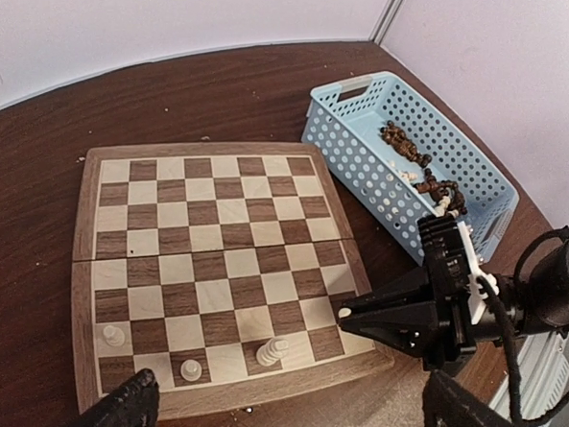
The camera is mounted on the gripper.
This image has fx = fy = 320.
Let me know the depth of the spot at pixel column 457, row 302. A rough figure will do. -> Roughly 213 mm.
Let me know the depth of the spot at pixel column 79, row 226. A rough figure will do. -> The camera is 271 mm from the spot at pixel column 79, row 226.
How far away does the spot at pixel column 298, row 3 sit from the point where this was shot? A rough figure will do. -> It's about 580 mm away.
